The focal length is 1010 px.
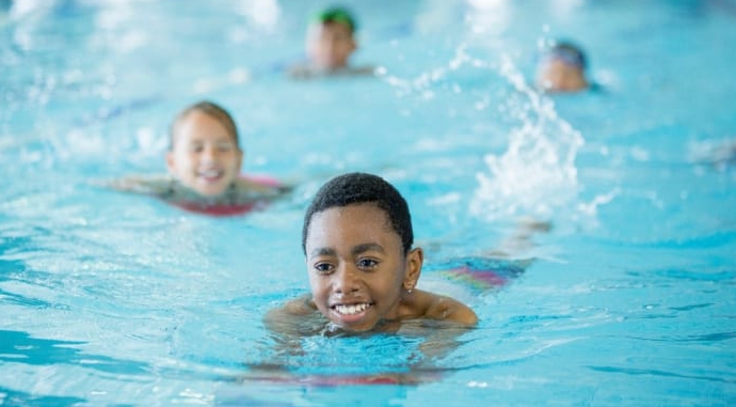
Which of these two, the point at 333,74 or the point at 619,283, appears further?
the point at 333,74

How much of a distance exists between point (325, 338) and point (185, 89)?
5.89 metres

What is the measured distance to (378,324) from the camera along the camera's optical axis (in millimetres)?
3442

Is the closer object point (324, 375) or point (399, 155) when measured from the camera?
point (324, 375)

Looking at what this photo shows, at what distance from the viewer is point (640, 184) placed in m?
5.98

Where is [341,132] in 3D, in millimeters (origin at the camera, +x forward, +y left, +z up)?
(7402, 191, 515)

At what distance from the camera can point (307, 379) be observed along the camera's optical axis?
314cm

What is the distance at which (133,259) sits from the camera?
4.45 m

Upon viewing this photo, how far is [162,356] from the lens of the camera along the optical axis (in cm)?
336

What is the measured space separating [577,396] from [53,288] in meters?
2.09

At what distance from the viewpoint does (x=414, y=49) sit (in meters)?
10.1

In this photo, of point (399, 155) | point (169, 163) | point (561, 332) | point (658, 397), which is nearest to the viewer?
point (658, 397)

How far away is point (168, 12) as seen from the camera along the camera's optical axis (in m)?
13.0

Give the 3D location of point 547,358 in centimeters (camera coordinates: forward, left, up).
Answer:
(337, -60, -51)

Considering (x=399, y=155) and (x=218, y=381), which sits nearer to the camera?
(x=218, y=381)

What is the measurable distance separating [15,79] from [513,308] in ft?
20.2

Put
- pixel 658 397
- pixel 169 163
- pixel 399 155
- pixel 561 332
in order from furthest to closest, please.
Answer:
pixel 399 155 → pixel 169 163 → pixel 561 332 → pixel 658 397

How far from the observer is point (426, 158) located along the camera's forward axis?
21.7 ft

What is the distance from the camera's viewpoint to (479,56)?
363 inches

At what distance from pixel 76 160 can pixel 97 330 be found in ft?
10.4

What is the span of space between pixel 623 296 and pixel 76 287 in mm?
2155

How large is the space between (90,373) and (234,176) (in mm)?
2347

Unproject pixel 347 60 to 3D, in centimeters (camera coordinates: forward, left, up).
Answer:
(936, 19, 132)
